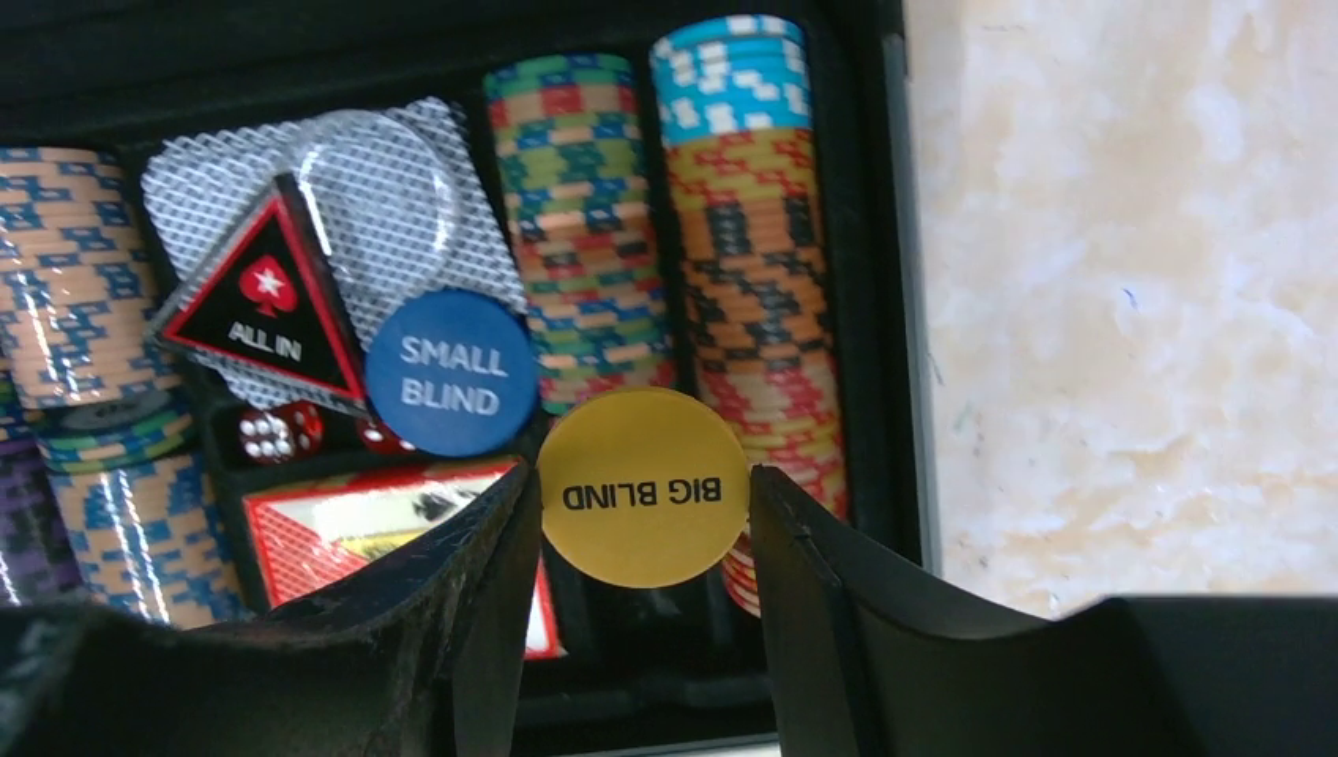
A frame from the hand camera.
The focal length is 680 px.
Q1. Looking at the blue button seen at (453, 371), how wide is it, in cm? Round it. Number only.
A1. 5

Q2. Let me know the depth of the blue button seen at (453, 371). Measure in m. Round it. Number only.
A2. 0.20

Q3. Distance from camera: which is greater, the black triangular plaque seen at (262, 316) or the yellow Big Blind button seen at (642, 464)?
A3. black triangular plaque

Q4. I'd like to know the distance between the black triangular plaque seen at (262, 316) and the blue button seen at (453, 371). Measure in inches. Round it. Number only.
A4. 2

